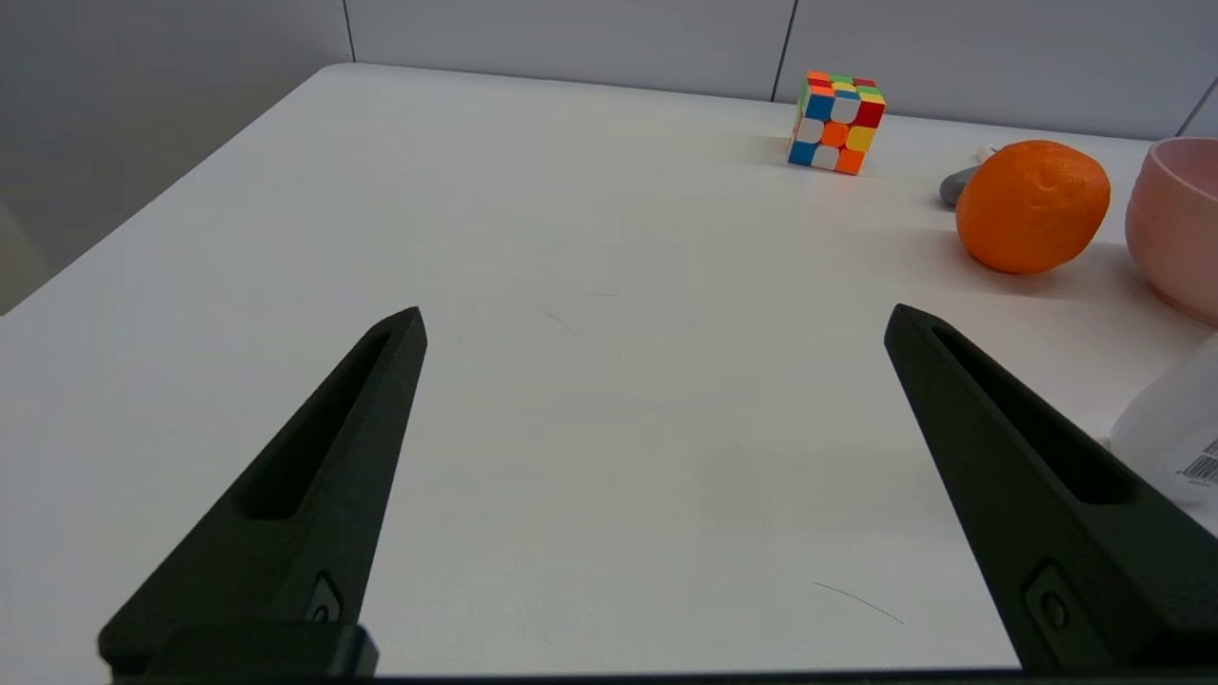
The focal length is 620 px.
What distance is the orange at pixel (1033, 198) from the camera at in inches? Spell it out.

Thirteen inches

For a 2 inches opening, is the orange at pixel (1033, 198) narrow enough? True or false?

False

